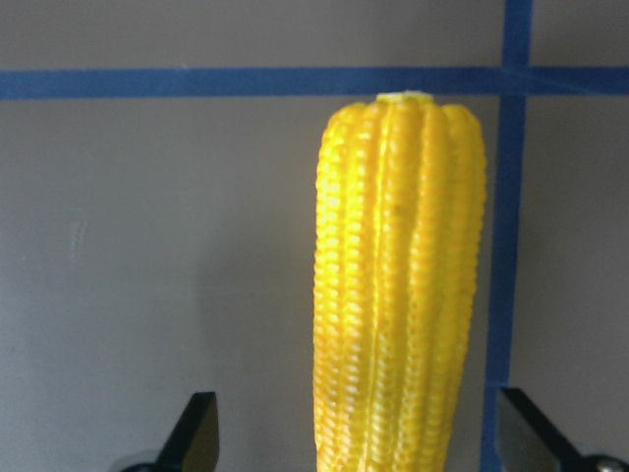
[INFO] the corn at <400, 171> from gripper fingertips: 0.08 meters
